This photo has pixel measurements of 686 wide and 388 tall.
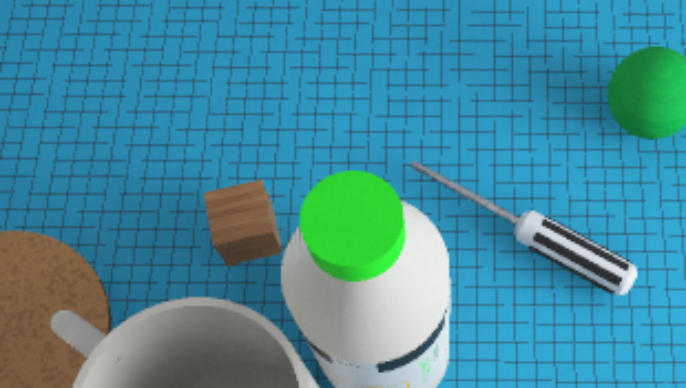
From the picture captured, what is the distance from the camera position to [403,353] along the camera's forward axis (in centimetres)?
29.9

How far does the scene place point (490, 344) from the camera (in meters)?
0.389

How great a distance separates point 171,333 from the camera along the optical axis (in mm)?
339

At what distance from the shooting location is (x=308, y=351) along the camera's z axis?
15.63 inches

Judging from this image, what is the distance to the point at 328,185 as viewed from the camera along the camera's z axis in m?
0.264

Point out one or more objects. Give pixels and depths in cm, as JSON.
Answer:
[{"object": "screwdriver", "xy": [556, 242], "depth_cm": 38.9}, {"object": "block", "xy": [242, 222], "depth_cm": 39.8}, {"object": "bottle", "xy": [370, 291], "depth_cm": 27.1}, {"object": "ball", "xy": [653, 92], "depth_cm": 38.8}]

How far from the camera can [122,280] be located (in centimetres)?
42.1

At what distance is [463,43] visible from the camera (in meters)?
0.455
